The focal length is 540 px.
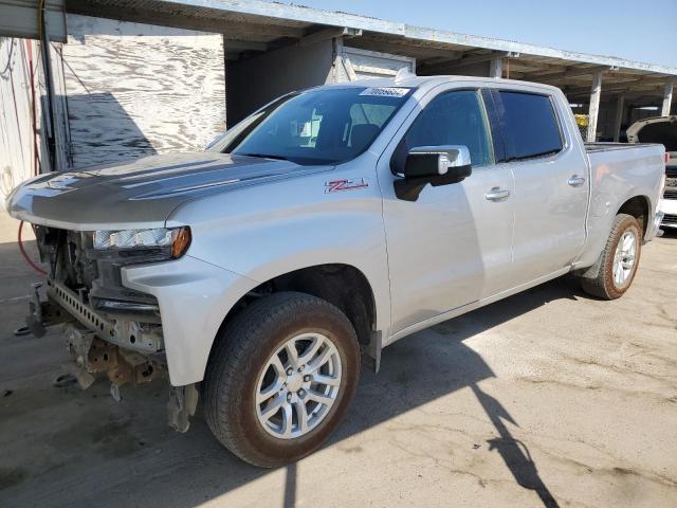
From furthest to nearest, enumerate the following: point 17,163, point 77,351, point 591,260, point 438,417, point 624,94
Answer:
point 624,94, point 17,163, point 591,260, point 438,417, point 77,351

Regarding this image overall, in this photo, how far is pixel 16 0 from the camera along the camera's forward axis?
6496 mm

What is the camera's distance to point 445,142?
3.46 m

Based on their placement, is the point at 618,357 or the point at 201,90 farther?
the point at 201,90

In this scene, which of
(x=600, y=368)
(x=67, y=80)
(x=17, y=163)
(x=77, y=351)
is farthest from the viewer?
(x=17, y=163)

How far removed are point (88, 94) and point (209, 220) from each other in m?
6.41

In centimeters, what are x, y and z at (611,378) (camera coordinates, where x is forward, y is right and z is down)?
(377, 190, 86)

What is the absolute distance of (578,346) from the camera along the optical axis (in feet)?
14.2

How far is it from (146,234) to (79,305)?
78 centimetres

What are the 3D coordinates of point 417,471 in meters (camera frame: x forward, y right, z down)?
(2.72, 0.39, 1.09)

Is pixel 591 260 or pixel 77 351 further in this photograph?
pixel 591 260

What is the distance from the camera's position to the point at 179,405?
2.39m

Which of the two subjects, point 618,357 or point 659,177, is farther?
point 659,177

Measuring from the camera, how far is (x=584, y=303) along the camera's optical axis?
539cm

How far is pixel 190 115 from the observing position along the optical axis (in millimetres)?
8547

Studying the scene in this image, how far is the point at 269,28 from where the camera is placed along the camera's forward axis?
31.0ft

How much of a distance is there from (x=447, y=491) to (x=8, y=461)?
88.0 inches

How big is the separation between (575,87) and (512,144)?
61.3 ft

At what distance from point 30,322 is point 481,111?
3.17 metres

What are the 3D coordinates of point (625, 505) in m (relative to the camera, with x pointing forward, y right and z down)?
(2.48, 1.31, 1.15)

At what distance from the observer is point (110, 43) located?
25.1 ft

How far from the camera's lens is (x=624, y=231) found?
517cm

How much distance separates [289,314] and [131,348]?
706 millimetres
